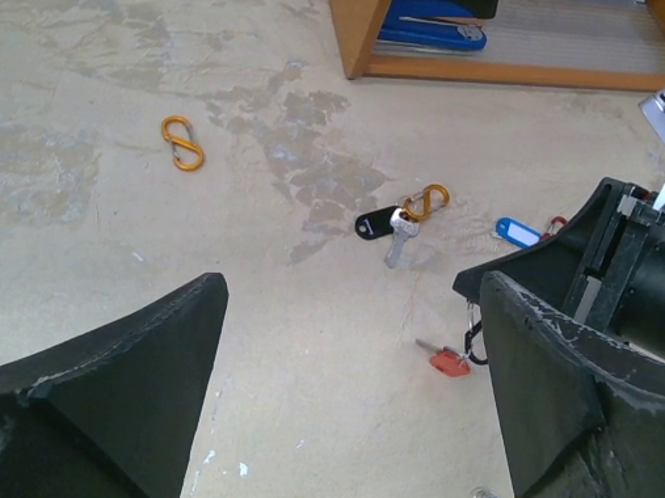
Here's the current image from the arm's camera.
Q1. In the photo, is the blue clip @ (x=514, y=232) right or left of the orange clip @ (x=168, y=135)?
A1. right

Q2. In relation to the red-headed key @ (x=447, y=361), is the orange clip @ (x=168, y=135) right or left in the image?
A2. left

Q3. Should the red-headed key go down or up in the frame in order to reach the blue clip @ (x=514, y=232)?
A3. up

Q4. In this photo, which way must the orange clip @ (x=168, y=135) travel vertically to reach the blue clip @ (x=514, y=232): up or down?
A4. down

